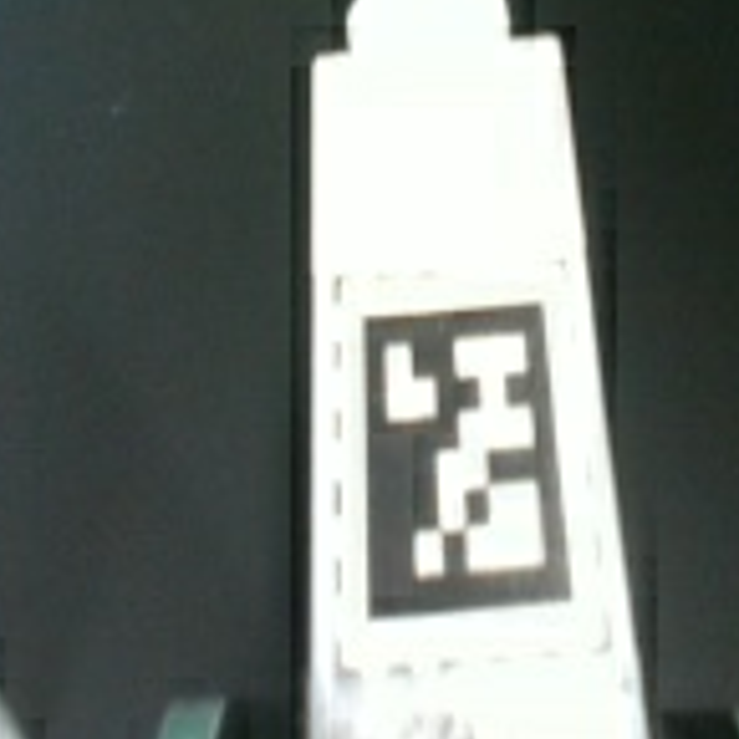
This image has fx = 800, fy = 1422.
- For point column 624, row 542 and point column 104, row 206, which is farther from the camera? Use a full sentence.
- Measured from the camera, the farther of point column 624, row 542 and point column 104, row 206 is point column 104, row 206.
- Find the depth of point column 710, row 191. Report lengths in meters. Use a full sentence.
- The distance between the lens and point column 710, row 191 is 0.154 metres.
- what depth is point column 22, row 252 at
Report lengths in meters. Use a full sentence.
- Point column 22, row 252 has a depth from the camera of 0.157 metres.
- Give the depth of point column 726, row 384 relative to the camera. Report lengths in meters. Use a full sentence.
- From the lens, point column 726, row 384 is about 0.142 metres away.
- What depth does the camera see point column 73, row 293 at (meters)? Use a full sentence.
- The depth of point column 73, row 293 is 0.153 metres.
